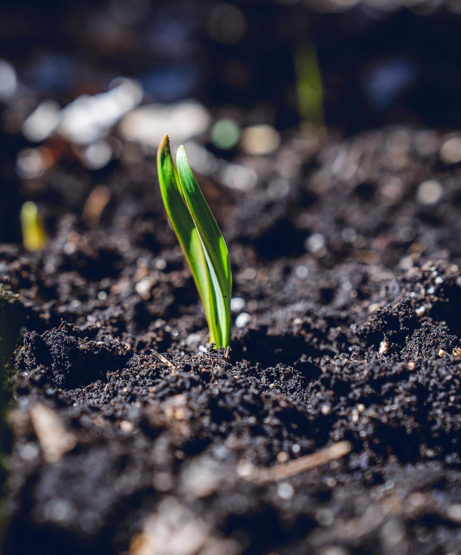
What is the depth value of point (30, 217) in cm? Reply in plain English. About 24.2 centimetres.
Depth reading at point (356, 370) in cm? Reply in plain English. I'd estimate 17.5 centimetres.
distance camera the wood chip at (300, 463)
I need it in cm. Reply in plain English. The depth is 15.5 centimetres.
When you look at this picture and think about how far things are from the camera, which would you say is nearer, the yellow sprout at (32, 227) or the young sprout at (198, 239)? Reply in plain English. Should be the young sprout.
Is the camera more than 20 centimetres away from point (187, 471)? No.
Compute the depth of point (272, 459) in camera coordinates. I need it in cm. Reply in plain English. Maybe 15.7 centimetres.
